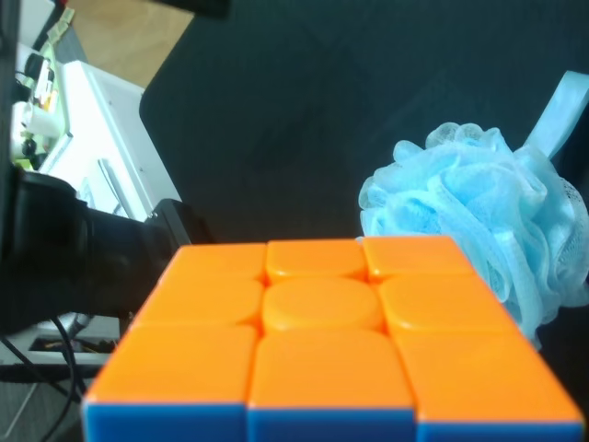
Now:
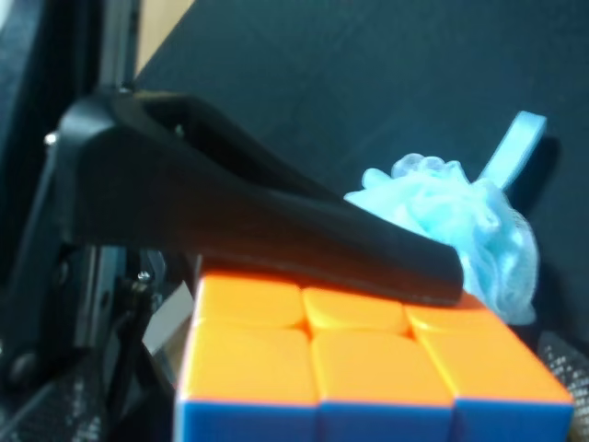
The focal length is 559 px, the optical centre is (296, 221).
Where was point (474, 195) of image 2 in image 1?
[517, 163]
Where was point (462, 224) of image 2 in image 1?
[504, 194]
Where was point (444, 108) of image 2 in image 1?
[482, 74]
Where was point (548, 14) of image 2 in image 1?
out of view
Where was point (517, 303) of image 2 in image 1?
[571, 281]
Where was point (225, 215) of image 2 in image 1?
moved
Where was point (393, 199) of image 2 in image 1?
[426, 171]
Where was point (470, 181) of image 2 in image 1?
[512, 149]
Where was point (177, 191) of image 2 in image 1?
moved
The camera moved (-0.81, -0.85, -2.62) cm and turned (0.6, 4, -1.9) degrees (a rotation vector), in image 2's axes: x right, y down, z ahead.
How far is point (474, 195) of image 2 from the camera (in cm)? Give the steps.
Same point in image 1: (517, 163)
Lens distortion: small
Corrected for the turn = (517, 163) rotated by (-0.6, -4, 1.9) degrees = (474, 177)
Parallax in y = 177 − 195 = -18 px
Pixels from centre = 177 − 221 = -44 px
Depth = (focal length × move down − pixels from centre × move ahead) / parallax = (559 × (-0.85) − (-44) × (-2.62)) / (-18) = (-475.15 − 115.28) / (-18) = -590.43 / (-18) = 32.8 cm
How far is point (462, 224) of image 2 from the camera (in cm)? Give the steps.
Same point in image 1: (504, 194)
Lens distortion: small
Corrected for the turn = (504, 194) rotated by (-0.6, -4, 1.9) degrees = (461, 207)
Parallax in y = 207 − 224 = -17 px
Pixels from centre = 207 − 221 = -14 px
Depth = (focal length × move down − pixels from centre × move ahead) / parallax = (559 × (-0.85) − (-14) × (-2.62)) / (-17) = (-475.15 − 36.68) / (-17) = -511.83 / (-17) = 30.1 cm
